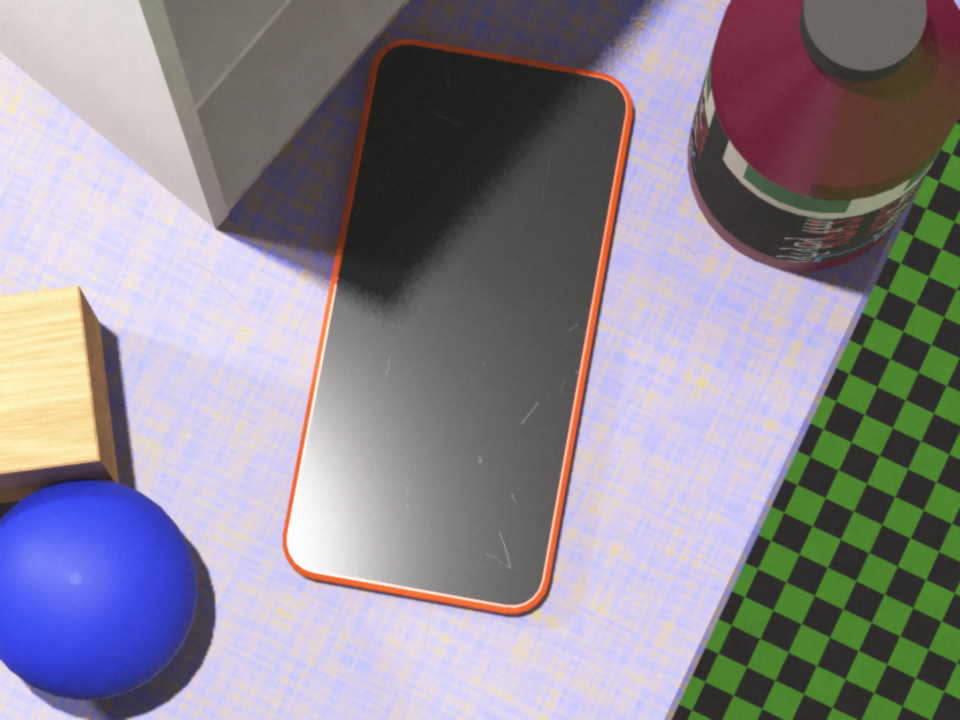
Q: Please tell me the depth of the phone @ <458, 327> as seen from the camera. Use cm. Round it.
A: around 110 cm
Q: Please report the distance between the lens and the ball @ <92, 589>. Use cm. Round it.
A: around 103 cm
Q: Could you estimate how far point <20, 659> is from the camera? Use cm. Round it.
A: around 104 cm
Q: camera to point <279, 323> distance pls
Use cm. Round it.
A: around 110 cm
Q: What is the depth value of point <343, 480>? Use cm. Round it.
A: around 109 cm
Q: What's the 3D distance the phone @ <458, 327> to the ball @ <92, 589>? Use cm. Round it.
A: around 14 cm
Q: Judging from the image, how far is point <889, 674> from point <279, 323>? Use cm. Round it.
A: around 83 cm
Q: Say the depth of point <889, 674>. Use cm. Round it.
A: around 188 cm
